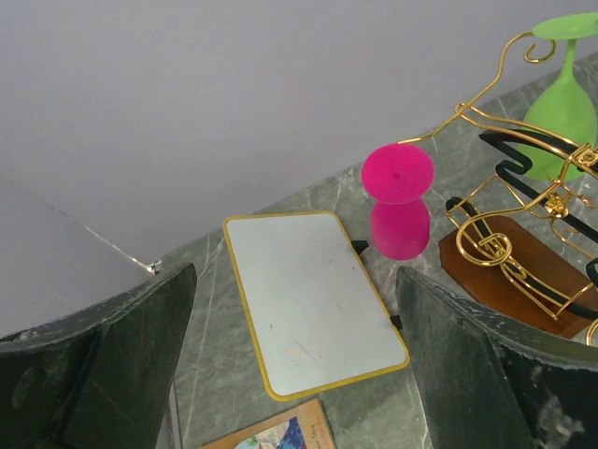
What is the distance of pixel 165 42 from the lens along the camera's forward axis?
467 millimetres

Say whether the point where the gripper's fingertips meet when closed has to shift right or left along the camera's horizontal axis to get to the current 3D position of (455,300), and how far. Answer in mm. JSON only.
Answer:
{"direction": "right", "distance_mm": 47}

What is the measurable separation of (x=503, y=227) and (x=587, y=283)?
134 millimetres

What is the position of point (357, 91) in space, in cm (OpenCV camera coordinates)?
(10.1, -23.1, 62.2)

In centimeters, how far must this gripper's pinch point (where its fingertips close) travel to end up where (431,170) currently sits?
27.5

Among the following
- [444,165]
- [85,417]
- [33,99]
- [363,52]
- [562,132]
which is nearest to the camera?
[85,417]

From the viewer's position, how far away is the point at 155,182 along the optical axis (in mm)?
632

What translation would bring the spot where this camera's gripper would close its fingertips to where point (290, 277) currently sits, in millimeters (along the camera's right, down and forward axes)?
(-13, 57, 403)

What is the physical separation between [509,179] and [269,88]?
0.36 meters

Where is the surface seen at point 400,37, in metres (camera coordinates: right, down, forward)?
(0.161, -0.297, 0.571)

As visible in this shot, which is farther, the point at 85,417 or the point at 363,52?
the point at 363,52

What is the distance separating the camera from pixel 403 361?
1.650 ft

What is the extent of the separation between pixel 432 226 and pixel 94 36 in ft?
1.86

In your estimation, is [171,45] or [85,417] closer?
[85,417]

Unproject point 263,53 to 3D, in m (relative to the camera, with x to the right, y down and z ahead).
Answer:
(-0.049, -0.248, 0.521)

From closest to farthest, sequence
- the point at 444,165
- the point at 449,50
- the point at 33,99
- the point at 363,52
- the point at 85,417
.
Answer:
the point at 85,417 → the point at 33,99 → the point at 363,52 → the point at 449,50 → the point at 444,165

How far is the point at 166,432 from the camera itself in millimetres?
587

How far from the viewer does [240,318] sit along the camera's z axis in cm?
65.0

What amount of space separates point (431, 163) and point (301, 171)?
0.37 meters

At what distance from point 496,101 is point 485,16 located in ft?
0.64

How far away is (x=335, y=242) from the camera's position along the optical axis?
62.8 centimetres

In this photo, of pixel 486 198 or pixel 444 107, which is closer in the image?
pixel 486 198

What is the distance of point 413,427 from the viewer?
0.49 m

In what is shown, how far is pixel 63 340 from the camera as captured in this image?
0.07m

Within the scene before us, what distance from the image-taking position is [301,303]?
52.7cm

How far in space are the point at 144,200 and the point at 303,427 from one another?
1.498ft

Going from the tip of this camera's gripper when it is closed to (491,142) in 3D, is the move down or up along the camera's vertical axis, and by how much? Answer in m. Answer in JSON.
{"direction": "up", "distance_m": 0.111}
